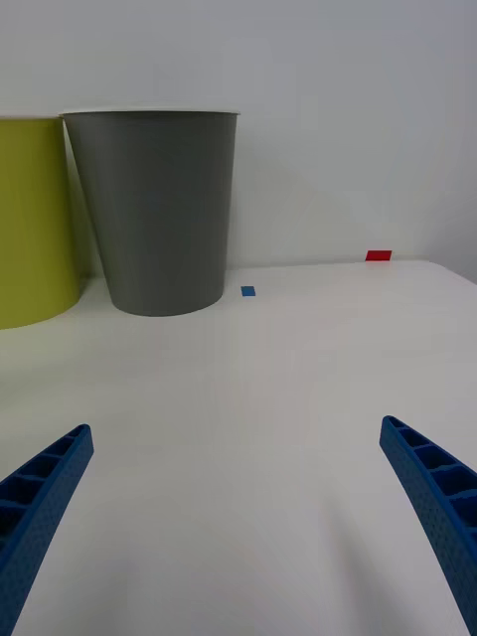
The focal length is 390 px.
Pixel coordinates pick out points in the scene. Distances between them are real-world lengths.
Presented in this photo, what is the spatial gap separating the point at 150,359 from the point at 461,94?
0.58 metres

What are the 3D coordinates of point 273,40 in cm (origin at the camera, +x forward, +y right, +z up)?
(51.4, 4.9, 37.2)

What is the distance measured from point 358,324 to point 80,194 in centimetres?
42.1

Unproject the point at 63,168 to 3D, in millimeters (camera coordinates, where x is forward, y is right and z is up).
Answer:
(466, -209, 181)

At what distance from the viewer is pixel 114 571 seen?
202mm

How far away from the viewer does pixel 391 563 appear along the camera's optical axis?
20.3 cm

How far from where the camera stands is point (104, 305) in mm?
526

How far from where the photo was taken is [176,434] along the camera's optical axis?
0.30 m

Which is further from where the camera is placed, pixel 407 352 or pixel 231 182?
pixel 231 182

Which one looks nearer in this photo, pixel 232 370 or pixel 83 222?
pixel 232 370

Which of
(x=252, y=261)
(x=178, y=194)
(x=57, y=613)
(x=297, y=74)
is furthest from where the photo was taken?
(x=252, y=261)

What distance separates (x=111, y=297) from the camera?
52.8 centimetres

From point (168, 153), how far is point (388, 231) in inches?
16.41

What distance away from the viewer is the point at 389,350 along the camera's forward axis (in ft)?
1.32

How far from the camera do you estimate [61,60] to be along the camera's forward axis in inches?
19.66

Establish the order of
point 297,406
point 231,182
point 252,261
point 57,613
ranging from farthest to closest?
point 252,261 > point 231,182 > point 297,406 > point 57,613

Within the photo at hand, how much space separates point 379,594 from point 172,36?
611 mm

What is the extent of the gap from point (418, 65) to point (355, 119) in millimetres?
108

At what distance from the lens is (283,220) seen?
0.63m

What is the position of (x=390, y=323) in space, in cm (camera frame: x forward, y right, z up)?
(45.9, 18.0, -0.5)

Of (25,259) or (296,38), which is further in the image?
(296,38)

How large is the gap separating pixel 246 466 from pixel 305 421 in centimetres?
6.5

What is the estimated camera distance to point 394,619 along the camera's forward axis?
0.18m
